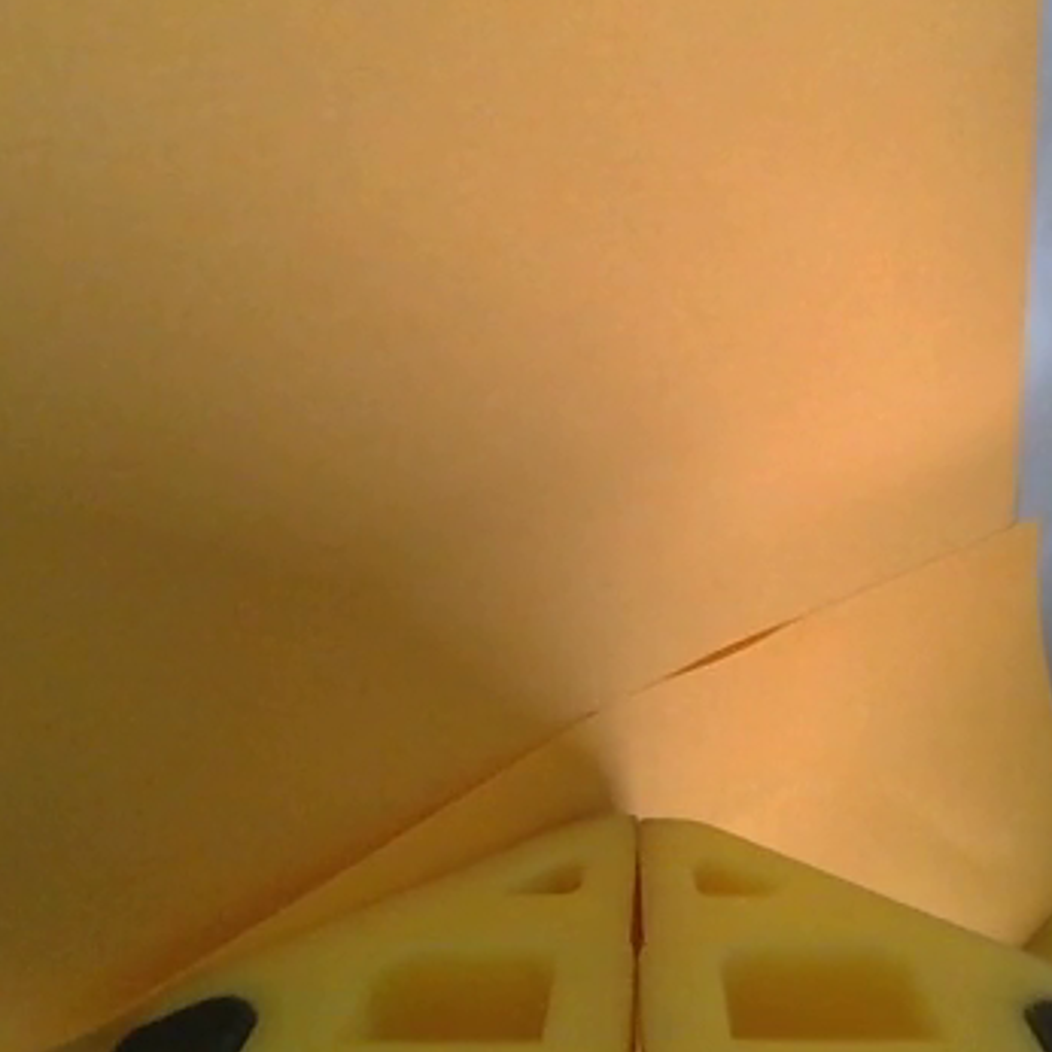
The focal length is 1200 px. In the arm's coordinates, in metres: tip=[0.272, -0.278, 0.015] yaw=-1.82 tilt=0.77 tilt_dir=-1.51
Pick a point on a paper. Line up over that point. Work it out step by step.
Paper: at (354, 205)
Where the gripper would land: (619, 866)
Error right in the picture ≈ -0.021 m
Error up in the picture ≈ 0.053 m
Picture right, in the arm's axes = (cos(yaw), sin(yaw)) = (cos(-1.82), sin(-1.82)) = (-0.247, -0.969)
Picture up, in the arm's axes = (-sin(yaw), cos(yaw)) = (0.969, -0.247)
Move = error right * picture right + error up * picture up = -0.021 * (-0.247, -0.969) + 0.053 * (0.969, -0.247) = (0.057, 0.007) m
Target = tip + move = (0.272, -0.278) + (0.057, 0.007) = (0.329, -0.271) m
Distance to move = sqrt(0.057^2 + 0.007^2) = 0.057 m
Lined up before the move (within 0.02 m)? 0.057 >= 0.02, so no
